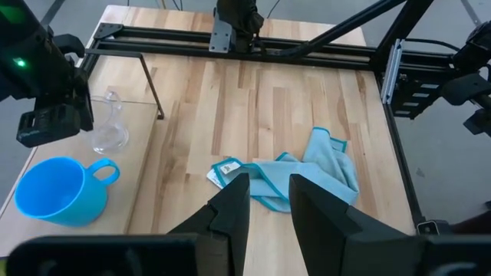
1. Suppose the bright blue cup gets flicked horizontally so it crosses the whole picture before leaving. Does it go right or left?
Right.
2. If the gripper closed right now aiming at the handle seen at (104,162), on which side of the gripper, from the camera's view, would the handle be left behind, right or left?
Left.
